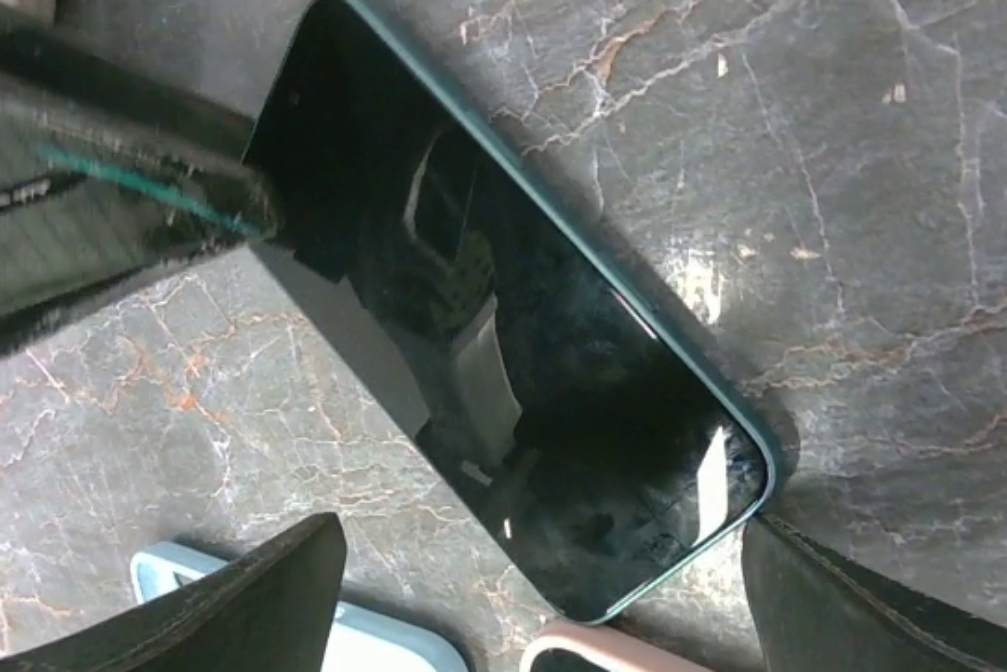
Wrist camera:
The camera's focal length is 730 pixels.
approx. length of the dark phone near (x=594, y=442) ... 14.8 cm
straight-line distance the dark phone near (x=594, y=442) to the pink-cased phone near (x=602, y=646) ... 4.9 cm
